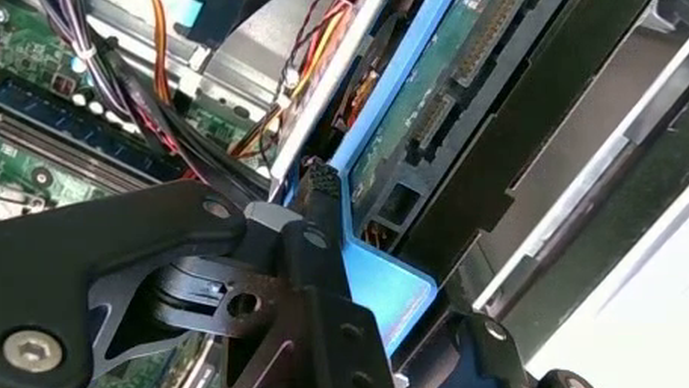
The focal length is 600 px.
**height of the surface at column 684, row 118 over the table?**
about 173 mm

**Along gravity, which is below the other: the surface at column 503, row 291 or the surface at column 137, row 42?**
the surface at column 137, row 42

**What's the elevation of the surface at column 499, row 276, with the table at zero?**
about 165 mm

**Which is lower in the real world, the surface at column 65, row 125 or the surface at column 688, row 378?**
the surface at column 688, row 378

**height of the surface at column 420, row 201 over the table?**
about 197 mm

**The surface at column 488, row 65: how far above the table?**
about 193 mm

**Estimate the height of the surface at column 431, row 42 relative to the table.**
about 179 mm

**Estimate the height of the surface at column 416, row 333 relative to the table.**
about 219 mm

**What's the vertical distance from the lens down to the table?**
about 332 mm

